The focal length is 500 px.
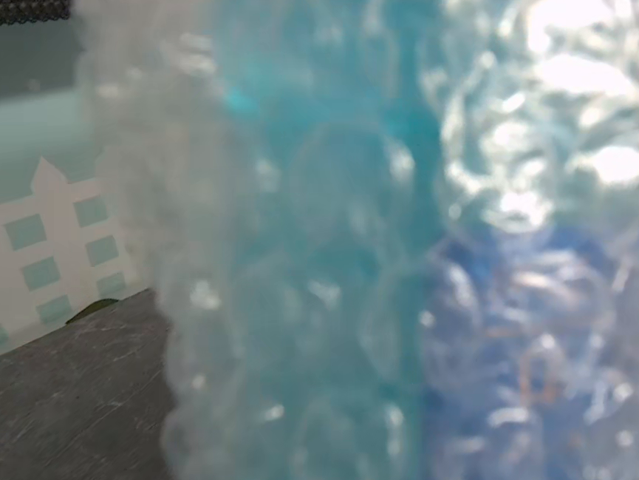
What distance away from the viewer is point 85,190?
59.7cm

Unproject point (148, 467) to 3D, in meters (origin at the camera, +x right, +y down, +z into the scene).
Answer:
(-0.140, 0.186, 0.472)

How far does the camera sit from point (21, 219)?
1.868 feet

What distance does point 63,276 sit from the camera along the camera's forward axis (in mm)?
624

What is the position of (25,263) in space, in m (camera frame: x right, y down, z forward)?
(-0.290, 0.024, 0.593)

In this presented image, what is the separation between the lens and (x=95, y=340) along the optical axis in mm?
585

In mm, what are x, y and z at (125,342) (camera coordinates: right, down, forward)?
(-195, 102, 583)

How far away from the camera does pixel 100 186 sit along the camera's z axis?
1.991 feet

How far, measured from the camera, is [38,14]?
340 millimetres

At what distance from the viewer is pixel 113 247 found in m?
0.648

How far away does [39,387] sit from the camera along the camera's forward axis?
54.0 cm

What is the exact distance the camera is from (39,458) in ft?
1.588
